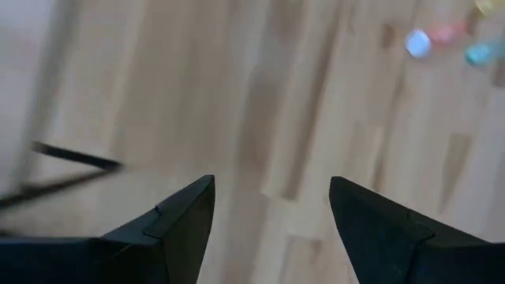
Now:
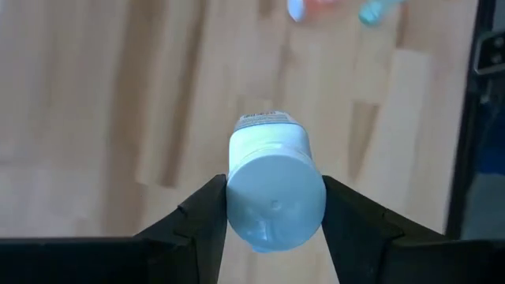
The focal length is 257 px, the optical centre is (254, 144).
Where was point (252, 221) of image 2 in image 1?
moved
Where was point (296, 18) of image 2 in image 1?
[415, 54]
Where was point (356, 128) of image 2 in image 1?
[451, 157]
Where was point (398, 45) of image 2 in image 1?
[495, 84]
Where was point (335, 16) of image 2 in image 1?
[445, 55]
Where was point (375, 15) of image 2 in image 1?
[482, 57]
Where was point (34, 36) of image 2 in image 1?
[174, 49]
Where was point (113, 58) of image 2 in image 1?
[247, 76]
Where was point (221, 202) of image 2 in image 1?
on the gripper
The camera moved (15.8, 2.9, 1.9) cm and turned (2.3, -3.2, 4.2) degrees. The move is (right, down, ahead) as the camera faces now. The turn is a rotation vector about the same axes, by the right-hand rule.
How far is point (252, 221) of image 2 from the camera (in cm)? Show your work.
Match in image 1: it moved, so can't triangulate
Depth ≈ 9.7 cm
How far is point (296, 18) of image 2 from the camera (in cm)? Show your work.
Match in image 1: (415, 54)
Lens distortion: small
Without the rotation = (415, 54) rotated by (-2.3, 3.2, -4.2) degrees = (426, 50)
Parallax in x = 426 - 296 = 130 px
Pixels from centre = 426 - 254 = 172 px
Depth = (focal length * move right - pixels from centre * move ahead) / parallax = (257 * 15.8 - 172 * 1.9) / 130 = (4060.6 - 326.8) / 130 = 3733.8 / 130 = 28.7 cm
